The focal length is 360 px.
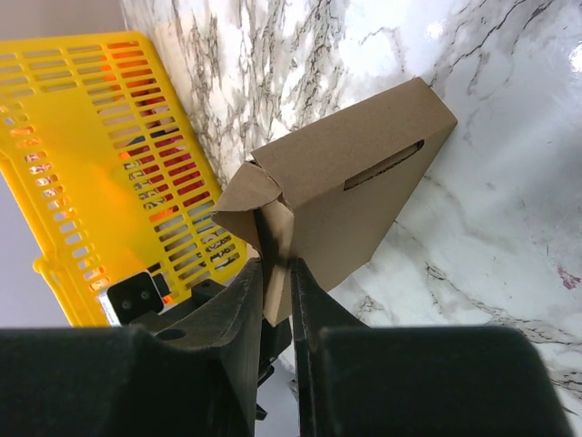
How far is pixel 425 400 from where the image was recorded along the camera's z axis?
0.03 metres

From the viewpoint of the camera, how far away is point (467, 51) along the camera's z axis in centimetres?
12.6

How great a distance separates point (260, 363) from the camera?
0.891 ft

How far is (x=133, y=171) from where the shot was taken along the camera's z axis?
47.9 centimetres

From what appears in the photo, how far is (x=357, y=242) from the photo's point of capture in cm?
19.1

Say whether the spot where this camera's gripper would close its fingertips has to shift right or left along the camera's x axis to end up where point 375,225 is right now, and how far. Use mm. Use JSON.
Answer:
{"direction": "right", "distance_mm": 48}

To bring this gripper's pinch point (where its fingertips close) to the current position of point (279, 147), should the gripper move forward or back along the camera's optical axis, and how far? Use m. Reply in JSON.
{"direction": "back", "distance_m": 0.029}

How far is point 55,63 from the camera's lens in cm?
45.4

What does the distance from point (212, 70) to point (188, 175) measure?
0.19 metres

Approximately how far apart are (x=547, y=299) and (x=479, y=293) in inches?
1.31

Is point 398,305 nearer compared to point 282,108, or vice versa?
point 398,305

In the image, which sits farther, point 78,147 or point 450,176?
point 78,147

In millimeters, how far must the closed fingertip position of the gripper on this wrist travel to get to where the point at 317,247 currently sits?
19

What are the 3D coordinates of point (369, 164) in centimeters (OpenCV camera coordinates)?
(2.6, -1.9, 12.3)

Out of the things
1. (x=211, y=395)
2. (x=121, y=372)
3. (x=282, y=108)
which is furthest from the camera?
(x=282, y=108)

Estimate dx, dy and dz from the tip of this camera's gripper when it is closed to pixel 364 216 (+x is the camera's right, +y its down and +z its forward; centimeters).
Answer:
(3.8, -2.2, 1.4)

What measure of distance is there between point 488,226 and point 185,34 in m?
0.36

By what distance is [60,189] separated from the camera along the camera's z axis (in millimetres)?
439

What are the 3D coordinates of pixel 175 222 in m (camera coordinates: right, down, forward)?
(-0.164, 0.003, 0.494)

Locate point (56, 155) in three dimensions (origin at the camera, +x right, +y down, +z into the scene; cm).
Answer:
(-29.4, -8.1, 43.8)

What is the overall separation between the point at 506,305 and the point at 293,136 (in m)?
0.12

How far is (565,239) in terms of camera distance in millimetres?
125

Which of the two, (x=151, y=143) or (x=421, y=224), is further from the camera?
(x=151, y=143)

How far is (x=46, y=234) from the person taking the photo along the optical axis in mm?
412

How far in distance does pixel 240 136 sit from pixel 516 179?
280mm

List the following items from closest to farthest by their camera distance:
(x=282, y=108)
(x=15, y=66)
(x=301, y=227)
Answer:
1. (x=301, y=227)
2. (x=282, y=108)
3. (x=15, y=66)

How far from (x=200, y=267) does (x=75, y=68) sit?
30.9 cm
